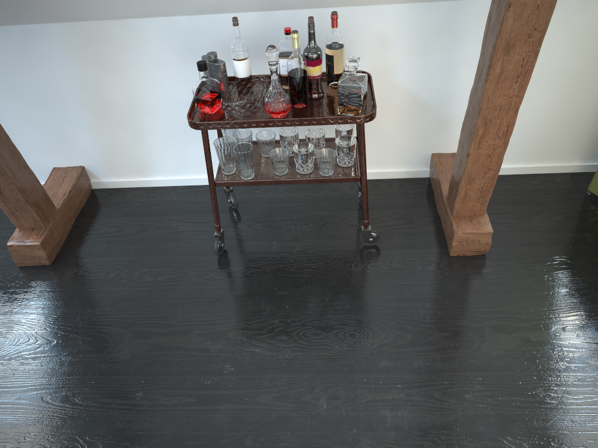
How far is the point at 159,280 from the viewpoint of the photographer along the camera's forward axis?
2429 mm

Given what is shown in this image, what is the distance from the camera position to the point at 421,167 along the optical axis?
112 inches

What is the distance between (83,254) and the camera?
8.51 ft

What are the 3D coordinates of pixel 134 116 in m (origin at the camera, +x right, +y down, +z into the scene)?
(-0.85, -0.56, 2.68)

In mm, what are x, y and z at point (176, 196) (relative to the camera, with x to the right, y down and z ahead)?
(-688, -155, 2897)

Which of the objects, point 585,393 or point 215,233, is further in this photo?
point 215,233

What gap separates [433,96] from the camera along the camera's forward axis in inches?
101

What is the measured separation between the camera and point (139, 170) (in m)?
2.92

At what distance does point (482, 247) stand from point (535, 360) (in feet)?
1.87

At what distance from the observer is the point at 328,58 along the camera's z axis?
216 cm

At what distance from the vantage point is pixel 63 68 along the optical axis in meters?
2.51

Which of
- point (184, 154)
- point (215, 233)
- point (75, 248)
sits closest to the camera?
point (215, 233)

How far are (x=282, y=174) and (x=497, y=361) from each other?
3.82 ft

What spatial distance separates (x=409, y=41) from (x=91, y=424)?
2.08 meters

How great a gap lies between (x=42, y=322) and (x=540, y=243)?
2302 millimetres

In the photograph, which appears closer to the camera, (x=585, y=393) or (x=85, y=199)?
(x=585, y=393)

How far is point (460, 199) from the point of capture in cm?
231

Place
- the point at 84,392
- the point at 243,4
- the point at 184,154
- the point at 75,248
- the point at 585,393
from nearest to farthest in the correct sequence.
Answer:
the point at 585,393
the point at 84,392
the point at 243,4
the point at 75,248
the point at 184,154

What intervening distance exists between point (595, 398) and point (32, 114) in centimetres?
285

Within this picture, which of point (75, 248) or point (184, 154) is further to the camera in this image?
point (184, 154)

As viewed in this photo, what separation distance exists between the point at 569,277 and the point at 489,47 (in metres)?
1.12

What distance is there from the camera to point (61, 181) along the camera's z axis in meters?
2.81

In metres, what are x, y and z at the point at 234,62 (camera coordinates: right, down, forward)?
(-0.27, -0.67, 2.15)
